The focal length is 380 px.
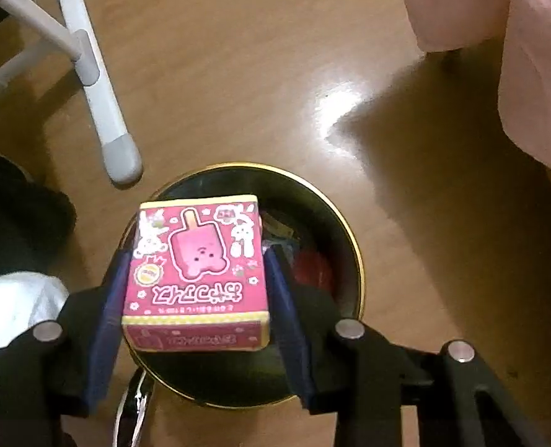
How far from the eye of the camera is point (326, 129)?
54.5 centimetres

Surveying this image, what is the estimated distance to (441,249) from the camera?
533mm

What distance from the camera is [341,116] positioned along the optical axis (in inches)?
21.40

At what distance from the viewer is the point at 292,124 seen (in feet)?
1.798

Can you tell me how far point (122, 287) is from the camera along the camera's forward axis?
0.314 feet

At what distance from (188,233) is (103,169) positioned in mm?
517

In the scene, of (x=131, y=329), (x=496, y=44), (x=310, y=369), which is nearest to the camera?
(x=310, y=369)

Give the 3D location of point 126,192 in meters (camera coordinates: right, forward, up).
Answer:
(-0.228, 0.555, 0.045)

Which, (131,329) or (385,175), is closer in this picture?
(131,329)

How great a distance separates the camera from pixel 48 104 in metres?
0.564

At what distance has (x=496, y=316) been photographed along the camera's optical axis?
52.3 centimetres

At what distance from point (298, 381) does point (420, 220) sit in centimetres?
50.4

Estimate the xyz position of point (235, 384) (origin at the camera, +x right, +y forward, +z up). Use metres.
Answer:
(-0.034, 0.368, -0.167)

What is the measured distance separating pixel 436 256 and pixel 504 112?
27.3 cm

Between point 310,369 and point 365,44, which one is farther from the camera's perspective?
point 365,44

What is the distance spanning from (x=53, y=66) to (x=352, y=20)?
0.537 meters

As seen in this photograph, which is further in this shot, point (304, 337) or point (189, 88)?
point (189, 88)

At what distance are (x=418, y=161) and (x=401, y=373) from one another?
51.2 centimetres

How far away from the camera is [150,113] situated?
559mm

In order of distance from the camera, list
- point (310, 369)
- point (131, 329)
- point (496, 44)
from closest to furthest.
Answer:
point (310, 369) → point (131, 329) → point (496, 44)

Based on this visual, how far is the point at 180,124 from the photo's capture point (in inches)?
21.89

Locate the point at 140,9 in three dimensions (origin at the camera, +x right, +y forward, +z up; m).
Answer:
(-0.227, 0.564, 0.376)

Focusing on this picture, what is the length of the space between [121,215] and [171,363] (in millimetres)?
281
